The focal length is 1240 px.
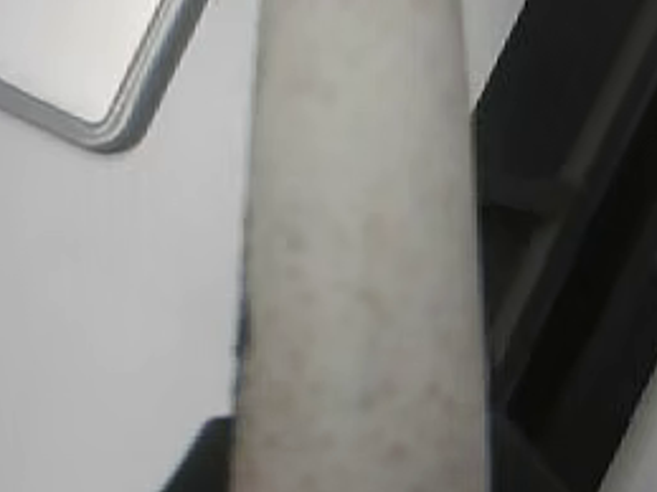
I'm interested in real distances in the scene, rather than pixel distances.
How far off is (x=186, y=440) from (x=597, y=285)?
16.7 centimetres

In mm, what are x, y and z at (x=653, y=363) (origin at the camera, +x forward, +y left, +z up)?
(353, -93, -34)

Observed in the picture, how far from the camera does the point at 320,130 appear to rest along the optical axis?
9.0 cm

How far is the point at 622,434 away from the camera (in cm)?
35.4

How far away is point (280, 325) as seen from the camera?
88mm

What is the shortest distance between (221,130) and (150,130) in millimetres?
22

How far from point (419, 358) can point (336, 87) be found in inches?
0.81

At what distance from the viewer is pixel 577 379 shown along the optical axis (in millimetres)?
242

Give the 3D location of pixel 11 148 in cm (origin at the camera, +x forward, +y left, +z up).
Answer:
(37.8, 9.5, 2.9)

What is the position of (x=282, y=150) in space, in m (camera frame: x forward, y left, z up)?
(0.091, 0.003, 0.007)

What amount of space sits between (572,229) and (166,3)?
0.171 metres

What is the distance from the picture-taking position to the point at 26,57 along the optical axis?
14.67 inches

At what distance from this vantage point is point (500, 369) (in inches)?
9.47

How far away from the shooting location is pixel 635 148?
25.0cm

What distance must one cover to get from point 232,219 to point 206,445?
0.264m

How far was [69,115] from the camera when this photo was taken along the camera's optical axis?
1.216ft

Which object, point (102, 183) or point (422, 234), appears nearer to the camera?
point (422, 234)

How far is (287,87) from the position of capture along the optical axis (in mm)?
92

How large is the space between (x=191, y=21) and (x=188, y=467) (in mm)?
280
